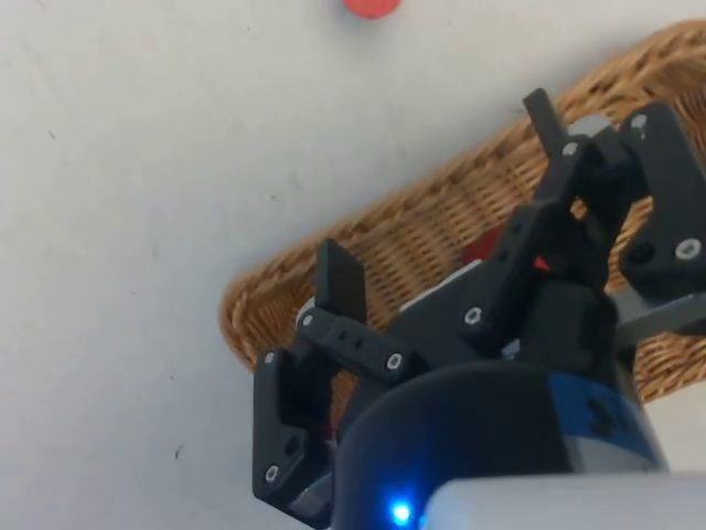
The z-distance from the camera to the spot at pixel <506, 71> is 35.8 centimetres.
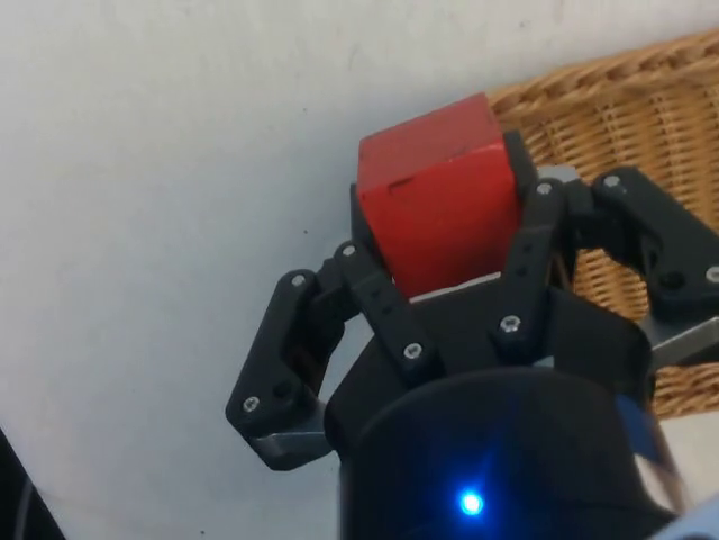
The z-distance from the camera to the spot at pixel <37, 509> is 54.3 centimetres.
